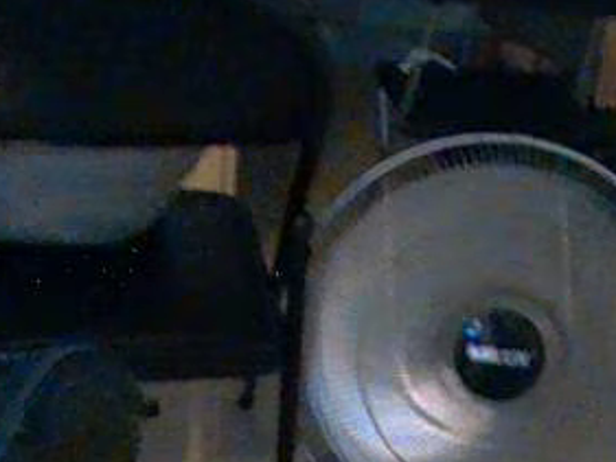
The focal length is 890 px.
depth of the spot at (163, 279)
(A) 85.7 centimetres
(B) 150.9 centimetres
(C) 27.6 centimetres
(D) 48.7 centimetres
A
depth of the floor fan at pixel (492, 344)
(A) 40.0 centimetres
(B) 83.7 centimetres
B
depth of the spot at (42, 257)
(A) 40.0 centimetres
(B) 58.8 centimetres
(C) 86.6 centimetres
C
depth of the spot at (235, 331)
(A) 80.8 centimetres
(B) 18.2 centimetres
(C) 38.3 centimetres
A
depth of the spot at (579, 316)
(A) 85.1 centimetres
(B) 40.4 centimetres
A
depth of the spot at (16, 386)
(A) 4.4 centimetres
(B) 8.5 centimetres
B
